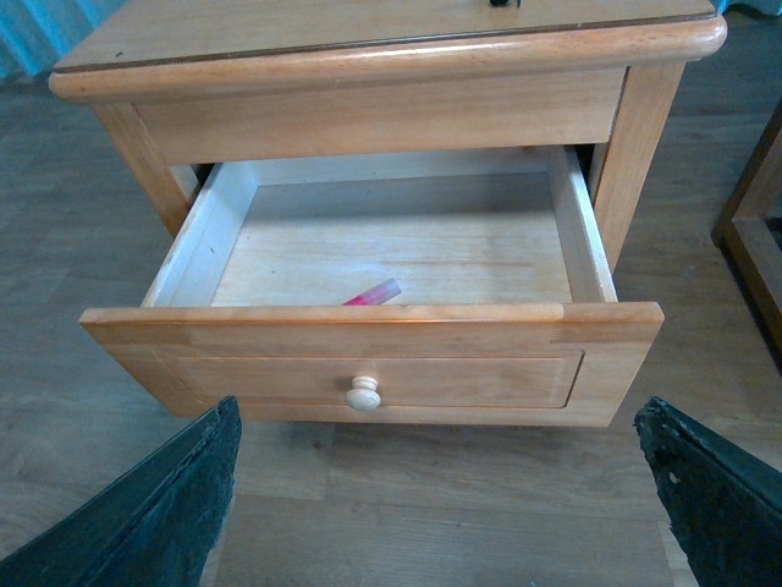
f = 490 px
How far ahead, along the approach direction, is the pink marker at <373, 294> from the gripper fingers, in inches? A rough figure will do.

About 13in along the axis.

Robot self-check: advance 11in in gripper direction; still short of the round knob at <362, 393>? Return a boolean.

False

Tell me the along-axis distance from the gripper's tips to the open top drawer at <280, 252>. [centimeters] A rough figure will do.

About 39cm, forward only.

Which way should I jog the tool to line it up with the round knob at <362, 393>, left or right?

The round knob at <362, 393>? left.

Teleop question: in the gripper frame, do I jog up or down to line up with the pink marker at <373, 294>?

Move the gripper down.

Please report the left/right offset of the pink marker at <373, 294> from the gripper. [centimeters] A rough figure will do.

That's 3cm to the left.

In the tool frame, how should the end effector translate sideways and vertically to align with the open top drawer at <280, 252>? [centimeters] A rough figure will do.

Go 13cm to the left and 14cm down.

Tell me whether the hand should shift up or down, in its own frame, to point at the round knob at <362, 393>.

It's down.

